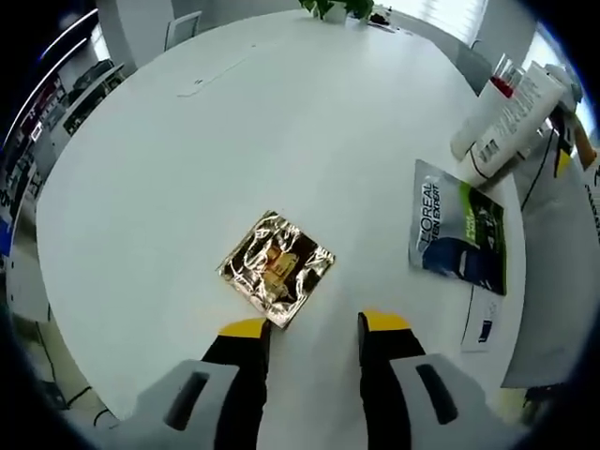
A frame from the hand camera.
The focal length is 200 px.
Ignore everything else; how wide is the small gold packet? 0.061 m.
